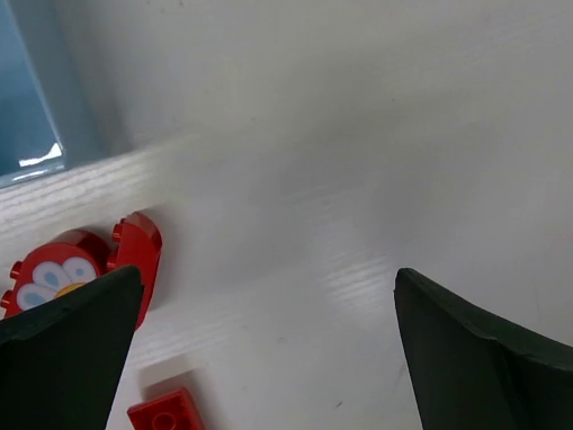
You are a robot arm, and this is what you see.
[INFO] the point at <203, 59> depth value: 0.236 m
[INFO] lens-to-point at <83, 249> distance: 0.215 m
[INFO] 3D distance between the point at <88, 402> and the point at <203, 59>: 0.181 m
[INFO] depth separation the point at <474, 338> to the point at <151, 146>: 0.152 m
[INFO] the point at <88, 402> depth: 0.110 m
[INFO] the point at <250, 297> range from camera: 0.263 m
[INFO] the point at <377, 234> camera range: 0.271 m
